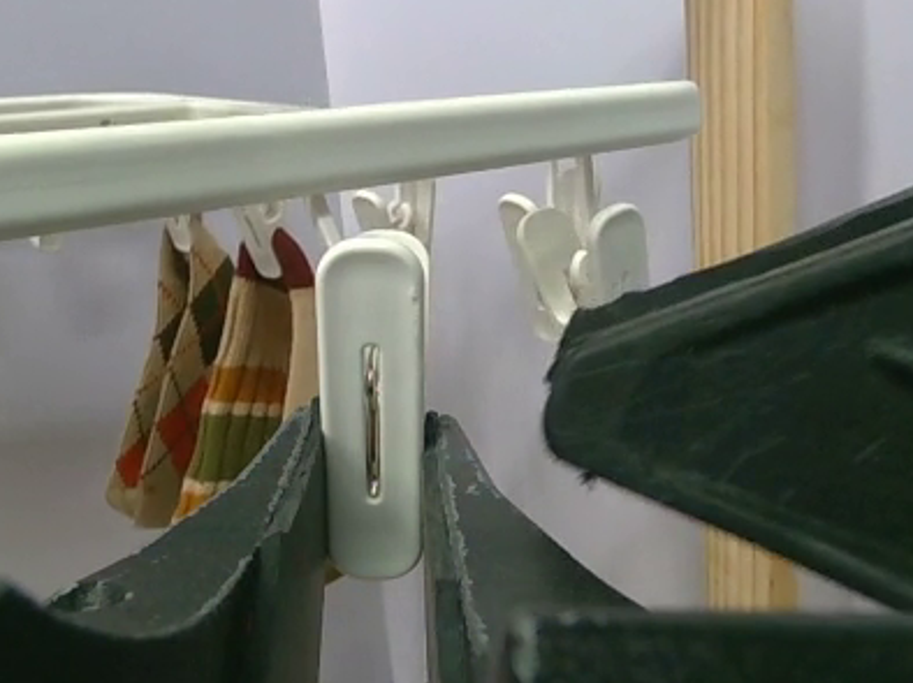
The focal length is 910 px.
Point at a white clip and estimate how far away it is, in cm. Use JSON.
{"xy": [371, 274], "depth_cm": 12.6}
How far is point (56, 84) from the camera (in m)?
0.514
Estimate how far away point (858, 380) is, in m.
0.087
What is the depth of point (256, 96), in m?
0.608
